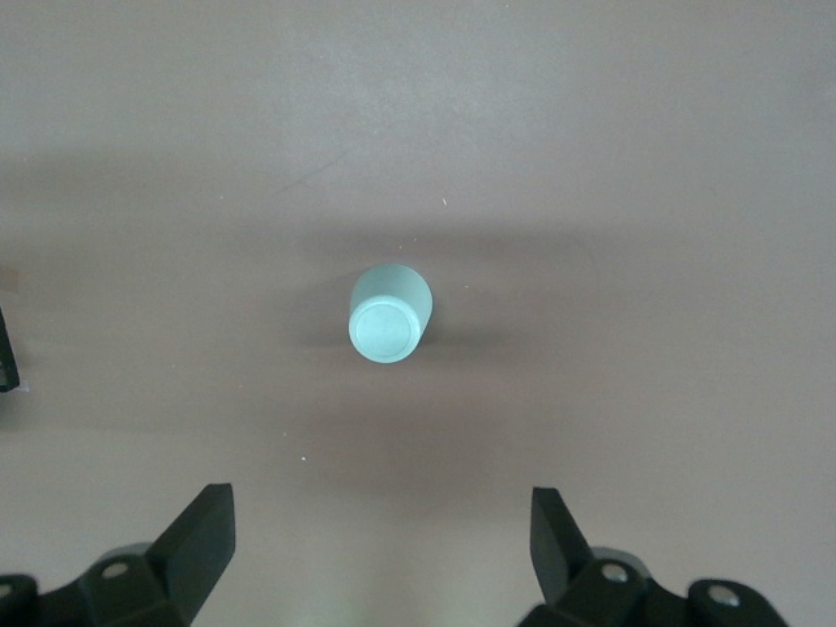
how far till the fingertips are even with the light blue cup @ <389, 297>
=> 23.9 cm in the pointing direction.
Sighting down the gripper, is the light blue cup @ <389, 297> within 3 cm of that line?
=> no
